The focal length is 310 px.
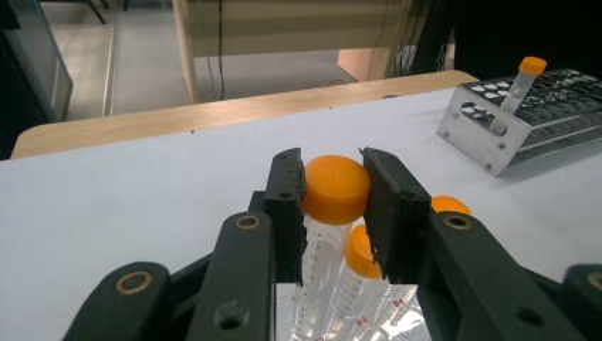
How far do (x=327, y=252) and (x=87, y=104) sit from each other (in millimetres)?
1997

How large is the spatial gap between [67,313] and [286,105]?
374mm

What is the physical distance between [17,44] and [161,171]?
1.18 m

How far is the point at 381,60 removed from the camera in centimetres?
183.3

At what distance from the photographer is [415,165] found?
0.37 m

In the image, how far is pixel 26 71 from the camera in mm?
1076

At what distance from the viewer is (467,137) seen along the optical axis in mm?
389

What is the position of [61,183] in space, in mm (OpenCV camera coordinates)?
(-233, 13, 299)

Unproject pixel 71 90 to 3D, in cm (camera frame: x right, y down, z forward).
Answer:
(-122.1, -42.9, 163.1)

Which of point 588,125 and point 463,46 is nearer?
point 588,125

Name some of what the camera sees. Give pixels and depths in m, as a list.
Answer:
- capped tube (334, 188): 0.097 m

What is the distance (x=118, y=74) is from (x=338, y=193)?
232.6cm

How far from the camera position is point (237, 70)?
7.076 ft

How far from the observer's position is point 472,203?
1.080ft

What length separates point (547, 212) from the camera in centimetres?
32.8

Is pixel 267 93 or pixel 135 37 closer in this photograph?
pixel 267 93

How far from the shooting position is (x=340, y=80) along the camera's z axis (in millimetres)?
2187

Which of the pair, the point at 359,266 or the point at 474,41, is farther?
the point at 474,41
